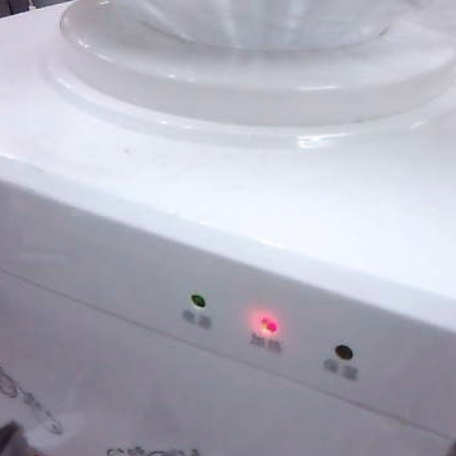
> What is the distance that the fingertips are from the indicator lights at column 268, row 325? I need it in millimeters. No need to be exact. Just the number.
76
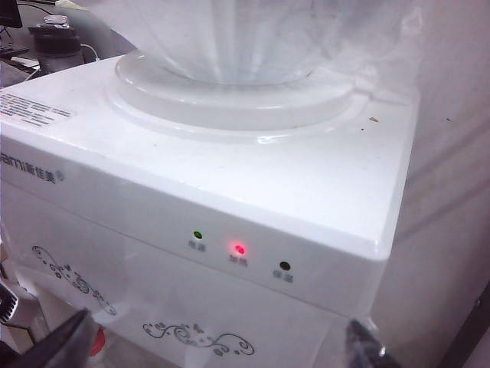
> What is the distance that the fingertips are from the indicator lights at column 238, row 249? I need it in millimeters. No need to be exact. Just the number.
77
